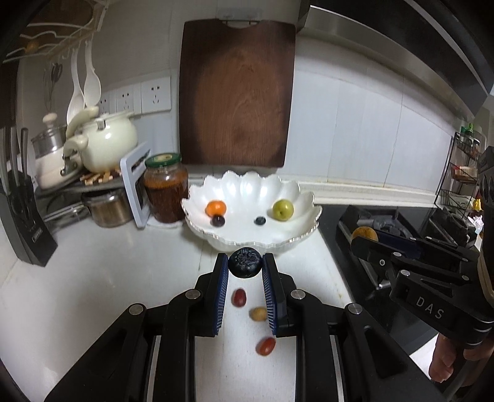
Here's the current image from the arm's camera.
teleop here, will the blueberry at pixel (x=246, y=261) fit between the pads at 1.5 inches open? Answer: Yes
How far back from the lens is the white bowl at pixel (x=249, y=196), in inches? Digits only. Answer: 19.7
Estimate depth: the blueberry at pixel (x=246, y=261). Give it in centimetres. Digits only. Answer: 11.7
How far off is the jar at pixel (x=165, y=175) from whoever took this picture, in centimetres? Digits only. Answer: 35.9
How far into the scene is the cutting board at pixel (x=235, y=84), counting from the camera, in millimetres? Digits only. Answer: 368
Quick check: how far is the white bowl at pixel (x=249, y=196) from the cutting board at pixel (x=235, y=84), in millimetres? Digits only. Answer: 286
